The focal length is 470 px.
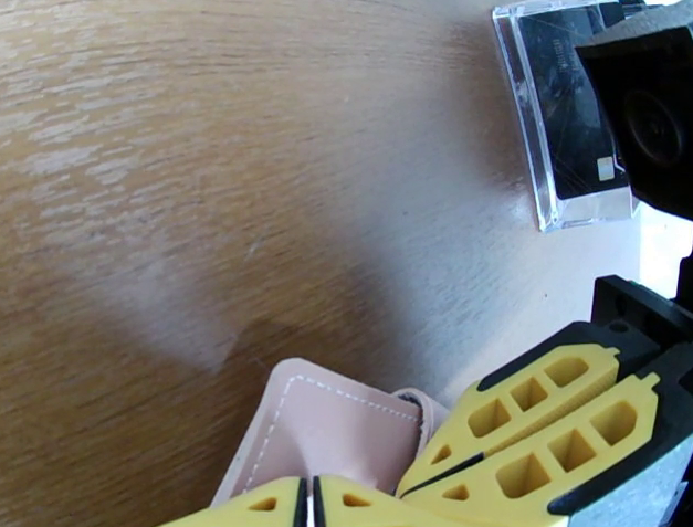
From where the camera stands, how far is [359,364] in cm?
11.7

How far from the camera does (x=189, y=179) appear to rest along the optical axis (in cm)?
7.9

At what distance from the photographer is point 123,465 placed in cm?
7.3

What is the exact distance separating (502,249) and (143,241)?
0.134 meters

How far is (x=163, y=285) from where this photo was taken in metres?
0.078

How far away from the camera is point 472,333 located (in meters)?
0.158

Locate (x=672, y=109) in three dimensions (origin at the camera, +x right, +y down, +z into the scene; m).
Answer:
(0.065, -0.030, 0.070)

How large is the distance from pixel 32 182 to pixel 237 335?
49mm

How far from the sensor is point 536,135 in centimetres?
18.2

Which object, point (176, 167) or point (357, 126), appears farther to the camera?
point (357, 126)

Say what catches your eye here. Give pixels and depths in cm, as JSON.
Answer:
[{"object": "card holder", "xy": [319, 438], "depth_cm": 9.5}]

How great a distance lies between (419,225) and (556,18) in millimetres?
120

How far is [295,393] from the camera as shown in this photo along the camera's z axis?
0.094 meters

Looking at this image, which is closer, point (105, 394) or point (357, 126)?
point (105, 394)

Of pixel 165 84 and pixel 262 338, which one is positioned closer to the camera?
pixel 165 84

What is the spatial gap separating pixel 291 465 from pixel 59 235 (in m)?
0.064

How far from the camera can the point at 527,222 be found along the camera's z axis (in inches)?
7.38

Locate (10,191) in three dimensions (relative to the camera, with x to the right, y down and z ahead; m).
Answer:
(-0.051, -0.011, 0.056)
